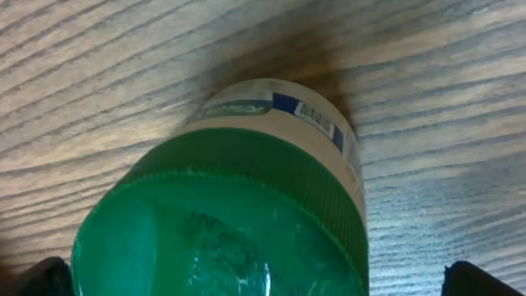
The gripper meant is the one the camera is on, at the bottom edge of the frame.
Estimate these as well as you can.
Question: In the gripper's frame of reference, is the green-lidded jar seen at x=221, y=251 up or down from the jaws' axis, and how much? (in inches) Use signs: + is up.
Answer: 0.5

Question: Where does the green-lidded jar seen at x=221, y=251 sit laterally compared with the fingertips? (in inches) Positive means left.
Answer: 0.4

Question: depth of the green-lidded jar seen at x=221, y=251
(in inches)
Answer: 3.4

